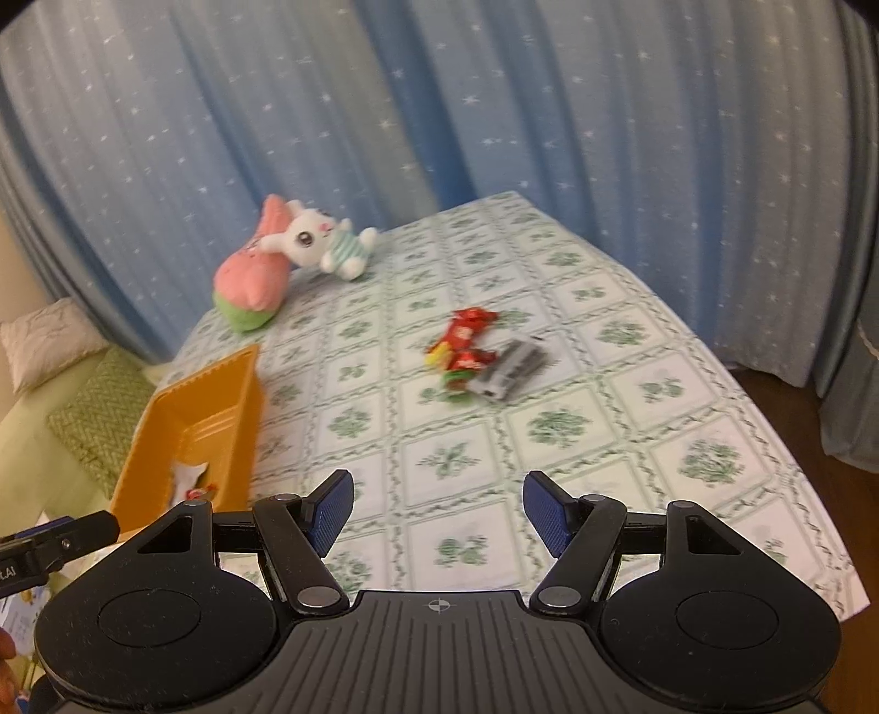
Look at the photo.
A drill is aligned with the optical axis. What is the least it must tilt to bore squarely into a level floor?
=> 53 deg.
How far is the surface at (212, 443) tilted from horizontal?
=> 1 deg.
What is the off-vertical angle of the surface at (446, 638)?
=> 54 deg.
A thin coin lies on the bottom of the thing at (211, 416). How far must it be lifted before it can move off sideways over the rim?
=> 62 millimetres.
